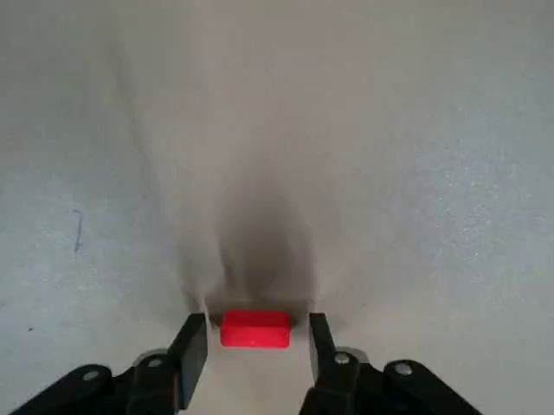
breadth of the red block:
0.016 m.
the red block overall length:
0.031 m.
